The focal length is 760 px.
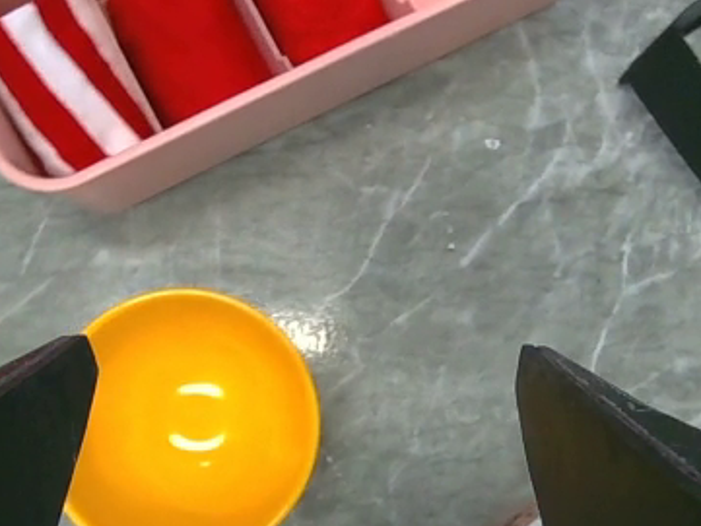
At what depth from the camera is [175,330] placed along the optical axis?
13.08 inches

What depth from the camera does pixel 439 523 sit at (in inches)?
14.21

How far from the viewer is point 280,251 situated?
0.379 metres

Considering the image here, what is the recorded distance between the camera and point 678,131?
0.379 meters

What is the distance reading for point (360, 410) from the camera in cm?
36.8

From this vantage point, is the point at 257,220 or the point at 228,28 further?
the point at 257,220

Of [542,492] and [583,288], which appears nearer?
[542,492]

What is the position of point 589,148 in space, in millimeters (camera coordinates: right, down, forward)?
(125, -60, 400)

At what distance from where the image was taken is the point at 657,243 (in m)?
0.393

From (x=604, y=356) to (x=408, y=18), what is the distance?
0.191m

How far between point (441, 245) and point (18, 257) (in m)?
0.210

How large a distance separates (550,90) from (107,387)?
0.880 feet

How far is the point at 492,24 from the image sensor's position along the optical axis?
388 mm

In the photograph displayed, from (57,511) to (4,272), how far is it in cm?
26.9

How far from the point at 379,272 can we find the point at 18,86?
0.185 meters

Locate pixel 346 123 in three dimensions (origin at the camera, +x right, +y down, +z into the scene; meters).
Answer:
(-0.002, -0.072, 0.394)

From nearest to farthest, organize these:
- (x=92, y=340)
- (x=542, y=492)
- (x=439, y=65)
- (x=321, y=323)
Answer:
(x=542, y=492) < (x=92, y=340) < (x=321, y=323) < (x=439, y=65)

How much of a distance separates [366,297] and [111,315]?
0.412 feet

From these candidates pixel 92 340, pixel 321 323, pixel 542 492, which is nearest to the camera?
pixel 542 492

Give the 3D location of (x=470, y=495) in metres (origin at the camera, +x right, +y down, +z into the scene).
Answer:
(0.058, 0.112, 0.364)

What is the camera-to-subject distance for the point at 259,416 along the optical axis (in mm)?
339

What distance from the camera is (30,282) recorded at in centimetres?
36.8

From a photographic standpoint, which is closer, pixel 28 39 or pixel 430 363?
pixel 28 39
